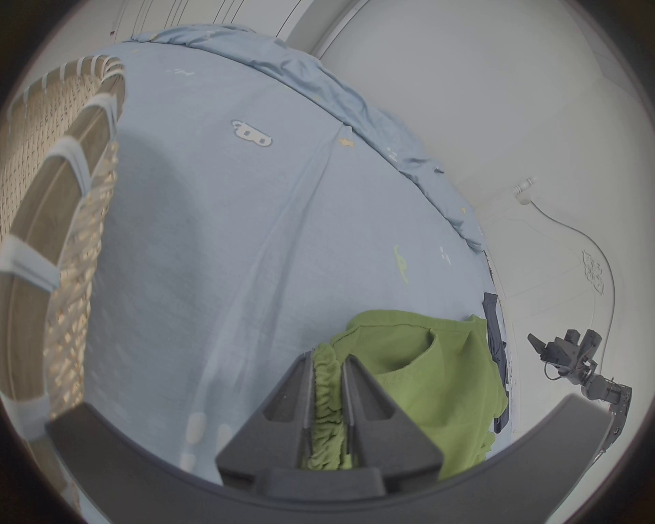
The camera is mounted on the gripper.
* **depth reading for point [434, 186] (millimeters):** 462
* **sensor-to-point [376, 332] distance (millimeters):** 129
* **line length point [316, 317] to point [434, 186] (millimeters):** 548
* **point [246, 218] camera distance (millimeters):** 113
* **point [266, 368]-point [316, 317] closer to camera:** point [266, 368]
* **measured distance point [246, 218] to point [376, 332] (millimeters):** 127
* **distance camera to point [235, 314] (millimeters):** 84
